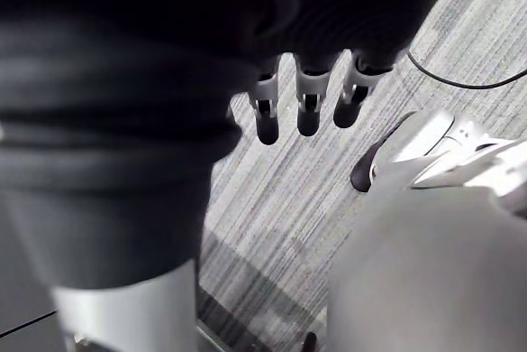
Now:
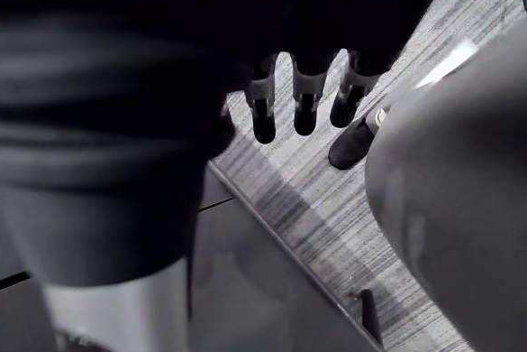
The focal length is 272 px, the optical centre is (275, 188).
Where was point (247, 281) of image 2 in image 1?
out of view
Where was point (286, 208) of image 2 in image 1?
[224, 265]
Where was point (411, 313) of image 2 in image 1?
hidden
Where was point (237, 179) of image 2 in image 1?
hidden
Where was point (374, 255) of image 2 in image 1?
[307, 297]
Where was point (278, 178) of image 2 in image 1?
[213, 238]
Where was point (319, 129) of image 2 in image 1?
[237, 190]
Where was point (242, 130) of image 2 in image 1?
hidden
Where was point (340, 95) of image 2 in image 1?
on the gripper
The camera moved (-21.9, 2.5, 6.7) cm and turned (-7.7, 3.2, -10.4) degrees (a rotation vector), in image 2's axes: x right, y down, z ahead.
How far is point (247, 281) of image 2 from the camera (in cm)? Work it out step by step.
Match in image 1: out of view, so can't triangulate
Depth ≈ 28.1 cm
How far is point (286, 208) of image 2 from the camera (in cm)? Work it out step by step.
Match in image 1: (224, 265)
Lens distortion: small
Without the rotation = (224, 265) rotated by (7.7, -3.2, 10.4) degrees = (200, 216)
Shift in x = 200 - 286 = -86 px
Pixels from centre = 200 - 275 = -75 px
Depth = (focal length · move right - pixels from centre · move ahead) / shift = (272 · (-21.9) - (-75) · 6.7) / (-86) = (-5956.8 - (-502.5)) / (-86) = -5454.3 / (-86) = 63.4 cm
